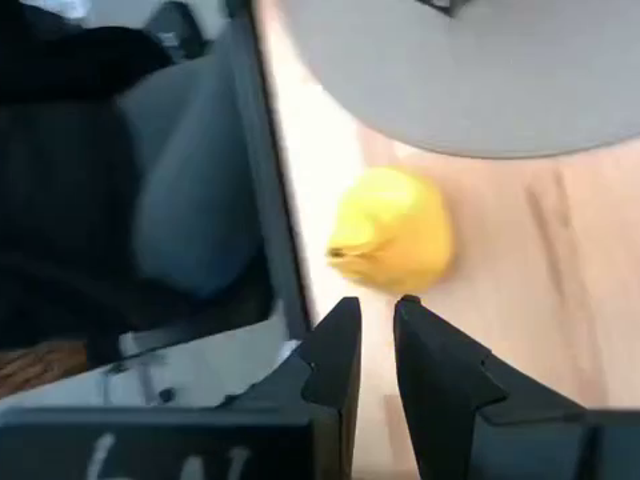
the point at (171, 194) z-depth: 55.5cm.
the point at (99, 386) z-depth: 208.3cm.
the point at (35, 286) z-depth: 52.8cm.
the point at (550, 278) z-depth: 23.4cm.
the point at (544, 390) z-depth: 6.2cm.
